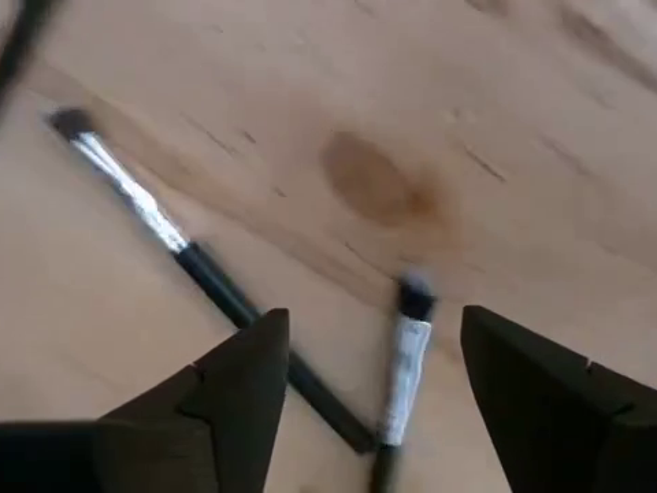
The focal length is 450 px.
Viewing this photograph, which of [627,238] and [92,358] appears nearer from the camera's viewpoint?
[627,238]

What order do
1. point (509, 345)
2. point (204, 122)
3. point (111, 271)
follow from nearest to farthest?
1. point (509, 345)
2. point (204, 122)
3. point (111, 271)

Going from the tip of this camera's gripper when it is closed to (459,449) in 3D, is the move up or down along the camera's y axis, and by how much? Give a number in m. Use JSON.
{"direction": "down", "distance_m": 0.043}

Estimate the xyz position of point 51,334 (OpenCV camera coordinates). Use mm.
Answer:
(-96, 31, 156)

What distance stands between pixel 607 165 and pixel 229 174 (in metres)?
0.10

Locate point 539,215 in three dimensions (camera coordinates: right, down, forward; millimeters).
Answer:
(53, -8, 110)

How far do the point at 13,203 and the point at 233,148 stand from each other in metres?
0.08

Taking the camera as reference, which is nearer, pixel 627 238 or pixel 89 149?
pixel 627 238

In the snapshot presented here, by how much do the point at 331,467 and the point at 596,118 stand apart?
128 mm

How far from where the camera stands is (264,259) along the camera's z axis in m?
0.13

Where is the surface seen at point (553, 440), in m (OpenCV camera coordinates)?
(0.035, 0.030, 0.068)

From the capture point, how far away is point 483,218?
4.45 inches

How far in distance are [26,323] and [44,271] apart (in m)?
0.02

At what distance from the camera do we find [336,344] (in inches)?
5.23

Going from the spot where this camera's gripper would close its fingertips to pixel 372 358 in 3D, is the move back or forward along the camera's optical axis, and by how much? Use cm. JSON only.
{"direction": "forward", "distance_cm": 2.3}

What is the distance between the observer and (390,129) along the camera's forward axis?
112 millimetres

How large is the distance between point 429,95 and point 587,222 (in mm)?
50

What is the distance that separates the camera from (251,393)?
7.3 cm

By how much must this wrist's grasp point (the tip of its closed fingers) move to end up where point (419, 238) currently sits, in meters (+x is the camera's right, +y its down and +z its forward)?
(0.011, -0.020, 0.010)

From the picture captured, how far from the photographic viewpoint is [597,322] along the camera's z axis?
11.4 centimetres

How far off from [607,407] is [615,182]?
0.07 m

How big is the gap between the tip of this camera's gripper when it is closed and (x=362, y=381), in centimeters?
3.4

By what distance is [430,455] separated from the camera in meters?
0.14

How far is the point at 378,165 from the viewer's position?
0.378ft

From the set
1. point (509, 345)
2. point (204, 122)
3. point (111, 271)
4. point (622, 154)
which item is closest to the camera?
point (509, 345)

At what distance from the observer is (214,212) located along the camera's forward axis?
0.425 feet

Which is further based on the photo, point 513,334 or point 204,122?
point 204,122
